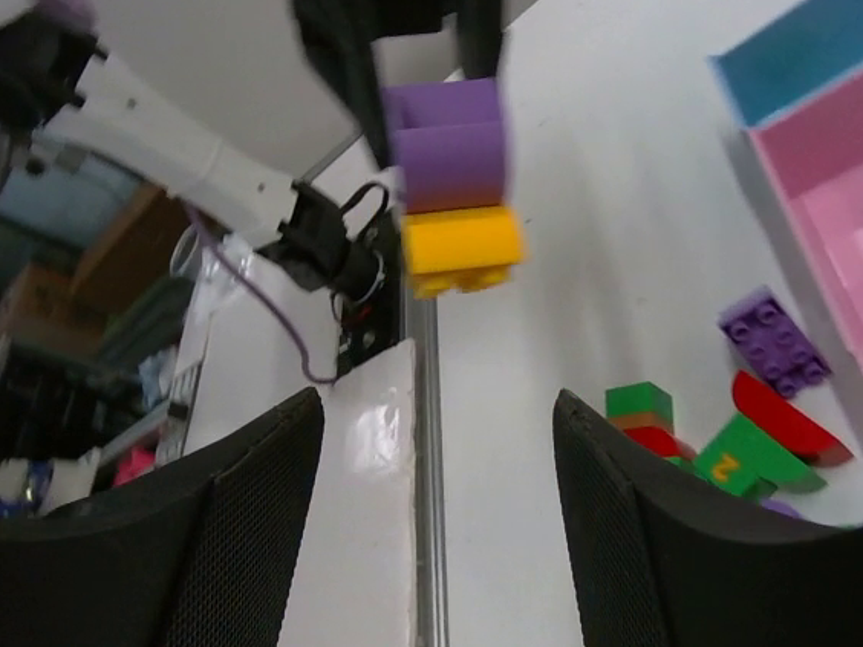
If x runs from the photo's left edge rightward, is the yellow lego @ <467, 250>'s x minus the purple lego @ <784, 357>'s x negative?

yes

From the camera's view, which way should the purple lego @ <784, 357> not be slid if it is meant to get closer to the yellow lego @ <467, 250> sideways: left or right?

right

